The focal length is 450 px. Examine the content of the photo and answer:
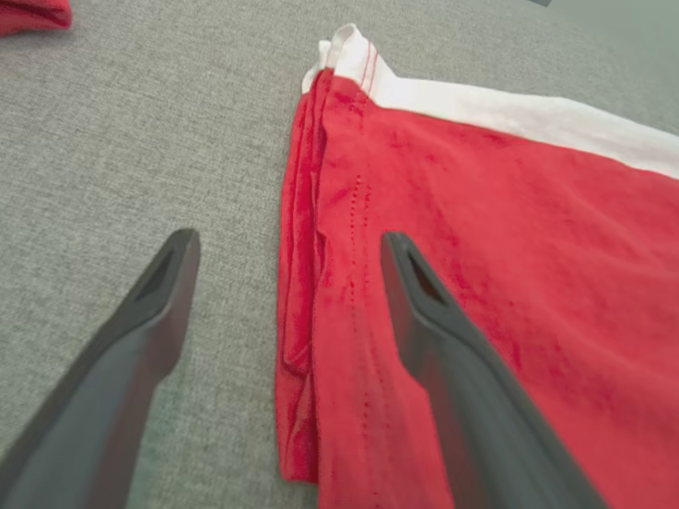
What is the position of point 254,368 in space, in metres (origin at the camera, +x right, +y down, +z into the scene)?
(-0.022, 0.030, 0.118)

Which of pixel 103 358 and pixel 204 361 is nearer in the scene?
pixel 103 358

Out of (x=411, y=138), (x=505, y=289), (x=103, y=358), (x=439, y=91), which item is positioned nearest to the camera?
(x=103, y=358)

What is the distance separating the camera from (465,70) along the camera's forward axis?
0.230 meters

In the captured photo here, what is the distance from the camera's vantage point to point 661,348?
165 millimetres

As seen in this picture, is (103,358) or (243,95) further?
(243,95)

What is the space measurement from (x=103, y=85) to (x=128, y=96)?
0.033 ft

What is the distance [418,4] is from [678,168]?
0.158 metres

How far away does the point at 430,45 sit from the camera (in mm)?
234

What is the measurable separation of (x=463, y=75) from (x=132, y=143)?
16.5 cm

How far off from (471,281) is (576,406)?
45 mm

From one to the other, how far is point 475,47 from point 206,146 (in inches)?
6.90

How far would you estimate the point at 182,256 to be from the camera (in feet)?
0.293

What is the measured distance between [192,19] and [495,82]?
151 millimetres

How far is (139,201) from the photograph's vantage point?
0.128m

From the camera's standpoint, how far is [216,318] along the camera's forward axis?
0.394 ft

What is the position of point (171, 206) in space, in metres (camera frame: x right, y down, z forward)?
(-0.051, -0.014, 0.131)

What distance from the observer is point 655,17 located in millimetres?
658

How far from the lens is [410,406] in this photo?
123mm

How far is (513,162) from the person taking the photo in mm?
189

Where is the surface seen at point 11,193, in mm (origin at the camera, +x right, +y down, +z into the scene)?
(-94, -17, 116)

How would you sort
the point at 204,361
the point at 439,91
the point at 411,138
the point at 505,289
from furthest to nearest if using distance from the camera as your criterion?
the point at 439,91 → the point at 411,138 → the point at 505,289 → the point at 204,361

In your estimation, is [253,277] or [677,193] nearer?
[253,277]
